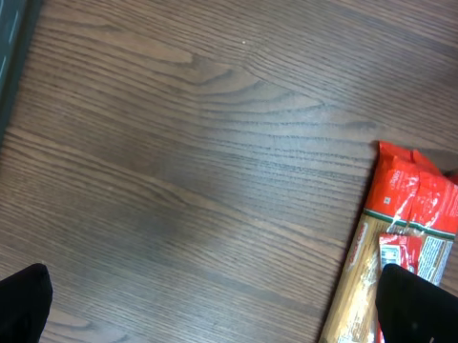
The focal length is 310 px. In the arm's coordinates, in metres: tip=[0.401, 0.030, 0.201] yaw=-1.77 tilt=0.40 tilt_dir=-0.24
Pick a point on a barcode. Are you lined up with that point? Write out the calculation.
Barcode: pixel (389, 251)
Where the gripper would land: (204, 194)
Offset right in the image ~ 0.162 m
Offset up in the image ~ -0.045 m
Image right, in the arm's axes = (cos(yaw), sin(yaw)) = (cos(-1.77), sin(-1.77)) = (-0.198, -0.980)
Image up, in the arm's axes = (-sin(yaw), cos(yaw)) = (0.980, -0.198)
Move = offset right * image right + offset up * image up = 0.162 * (-0.198, -0.980) + (-0.045) * (0.980, -0.198) = (-0.076, -0.150) m
New position = tip + move = (0.401, 0.030) + (-0.076, -0.150) = (0.325, -0.120) m
Distance to move = sqrt((-0.076)**2 + (-0.150)**2) = 0.168 m
Lined up (within 0.02 m)? 0.168 >= 0.02, so no
